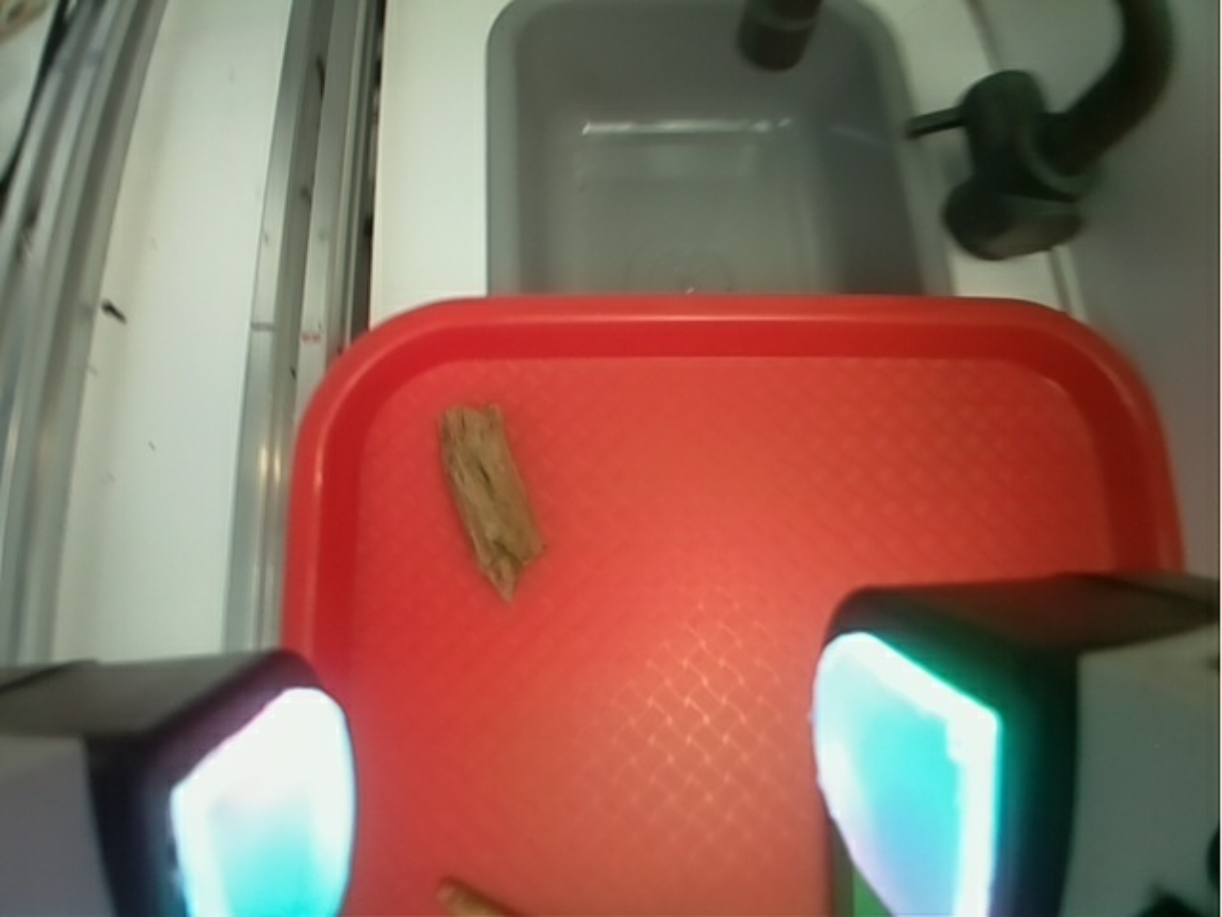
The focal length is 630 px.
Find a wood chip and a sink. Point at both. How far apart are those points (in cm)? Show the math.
Wood chip: pixel (491, 497), depth ≈ 19.7 cm
Sink: pixel (707, 172), depth ≈ 27.5 cm
Difference in the image plane ≈ 16.3 cm
Depth difference = 27.5 - 19.7 = 7.8 cm
Total distance = sqrt(difference in the image plane^2 + depth difference^2) = sqrt(16.3^2 + 7.8^2) = 18.1 cm
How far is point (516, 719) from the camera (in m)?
0.20
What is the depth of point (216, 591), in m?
0.21
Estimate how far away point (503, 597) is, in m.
0.20
